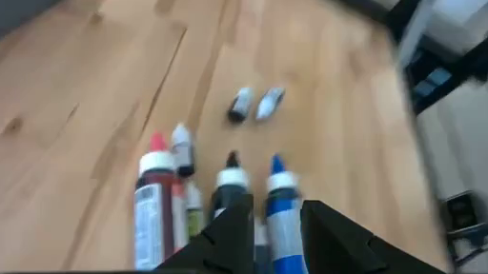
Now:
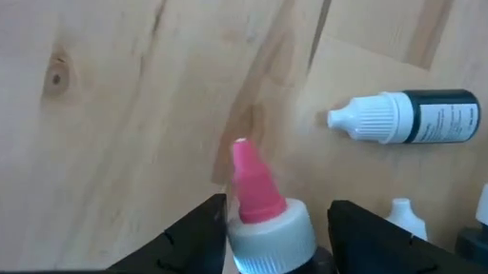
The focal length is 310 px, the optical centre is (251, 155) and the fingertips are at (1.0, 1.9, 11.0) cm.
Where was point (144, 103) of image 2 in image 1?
[60, 141]
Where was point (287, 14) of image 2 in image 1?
[134, 112]
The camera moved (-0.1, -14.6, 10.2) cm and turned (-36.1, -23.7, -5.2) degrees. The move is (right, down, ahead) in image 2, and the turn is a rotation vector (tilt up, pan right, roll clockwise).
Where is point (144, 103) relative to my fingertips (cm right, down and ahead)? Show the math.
Match in image 1: (60, 141)
Lens distortion: small
Corrected for the turn = (60, 141) rotated by (36.1, 23.7, 5.2) degrees = (196, -87)
Parallax in y = -87 − 103 = -190 px
Pixels from centre = -87 − 155 = -242 px
Depth = (focal length × move down − pixels from centre × move ahead) ÷ parallax = (310 × (-14.6) − (-242) × 10.2) ÷ (-190) = (-4526 − (-2468.4)) ÷ (-190) = -2057.6 ÷ (-190) = 10.8 cm
Right of the camera = (x − centre x) × depth ÷ focal length = (144 − 251) × 10.8 ÷ 310 = -3.7 cm
Down from the camera = (y − centre y) × depth ÷ focal length = (103 − 155) × 10.8 ÷ 310 = -1.8 cm
From the fingertips = (right, down, depth) − fingertips = (-3.7, -1.8, 10.8) − (1.0, 1.9, 11.0) = (-4.7, -3.7, -0.2) cm
Is that point where the fingertips would close? no
